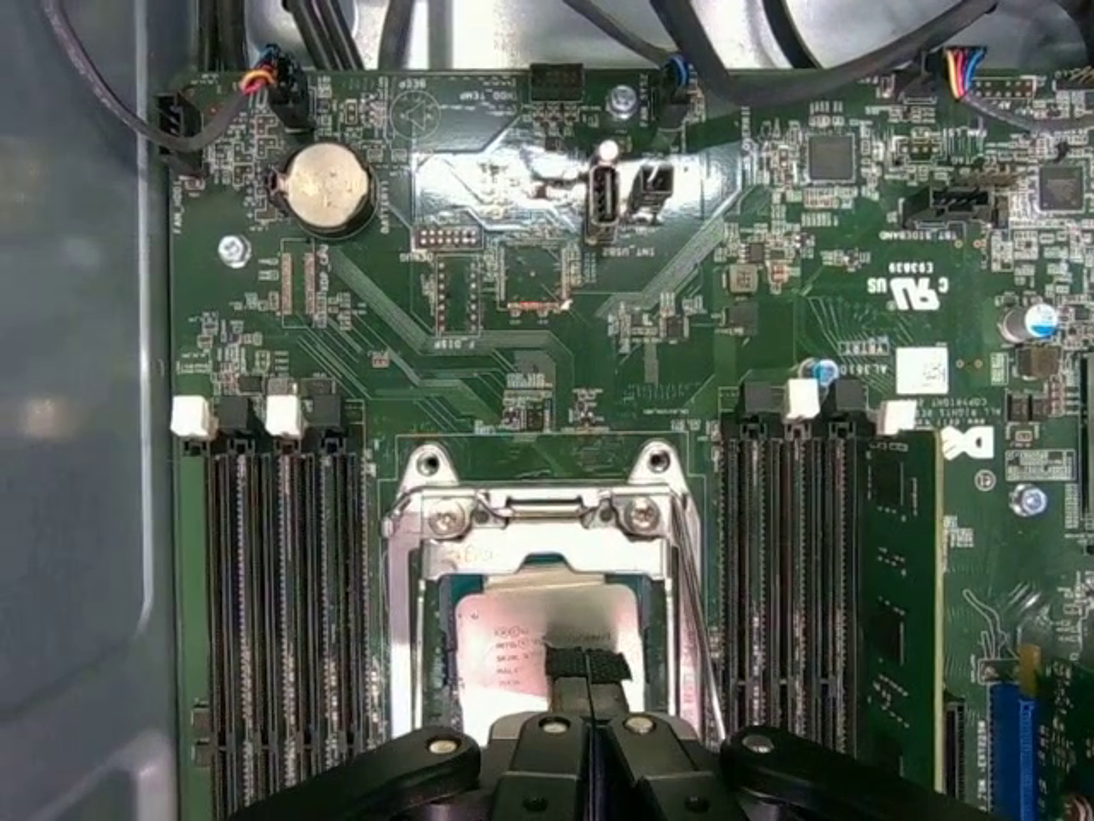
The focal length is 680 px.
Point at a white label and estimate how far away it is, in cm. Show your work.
Pixel: (920, 366)
Endpoints: (896, 370), (947, 370)
Apparent span = 947 - 896 = 51 px
Actual span ≈ 1.3 cm
Depth = focal length × actual span / apparent span = 680 × 1.3 / 51 = 17.3 cm
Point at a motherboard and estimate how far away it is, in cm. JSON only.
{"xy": [559, 354], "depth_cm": 16.9}
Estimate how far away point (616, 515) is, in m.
0.16
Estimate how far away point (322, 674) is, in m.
0.17
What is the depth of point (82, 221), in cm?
13.9
